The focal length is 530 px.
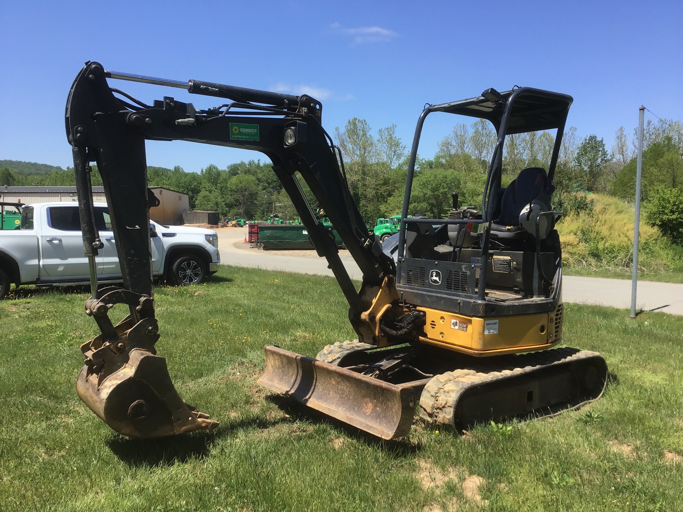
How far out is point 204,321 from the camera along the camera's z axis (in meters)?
9.00

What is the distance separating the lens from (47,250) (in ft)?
36.2

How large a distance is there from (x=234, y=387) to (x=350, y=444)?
1.90m

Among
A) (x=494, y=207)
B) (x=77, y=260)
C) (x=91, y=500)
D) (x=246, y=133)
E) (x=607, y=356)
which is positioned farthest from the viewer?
(x=77, y=260)

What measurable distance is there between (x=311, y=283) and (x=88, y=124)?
1039cm

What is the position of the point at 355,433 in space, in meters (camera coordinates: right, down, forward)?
(0.12, 1.60, 4.80)

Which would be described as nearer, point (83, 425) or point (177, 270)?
point (83, 425)

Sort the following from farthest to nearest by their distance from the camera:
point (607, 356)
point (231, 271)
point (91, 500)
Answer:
point (231, 271) > point (607, 356) > point (91, 500)

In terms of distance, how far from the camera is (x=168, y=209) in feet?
202

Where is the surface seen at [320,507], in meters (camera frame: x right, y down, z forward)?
(-0.14, 1.65, 3.50)

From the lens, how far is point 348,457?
4.23 m

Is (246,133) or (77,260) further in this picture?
(77,260)

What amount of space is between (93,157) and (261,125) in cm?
137

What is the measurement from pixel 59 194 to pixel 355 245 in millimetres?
54635

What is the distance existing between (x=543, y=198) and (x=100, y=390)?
4.46 metres

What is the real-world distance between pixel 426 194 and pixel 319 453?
25697 millimetres

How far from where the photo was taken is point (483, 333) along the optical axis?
485 cm

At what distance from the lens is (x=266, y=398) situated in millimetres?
5715

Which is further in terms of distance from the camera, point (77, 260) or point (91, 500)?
point (77, 260)

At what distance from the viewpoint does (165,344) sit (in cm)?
755

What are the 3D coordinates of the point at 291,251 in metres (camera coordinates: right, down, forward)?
(-2.68, -0.22, 28.75)

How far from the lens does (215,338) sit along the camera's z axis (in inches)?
314

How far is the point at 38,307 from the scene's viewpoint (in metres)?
9.97
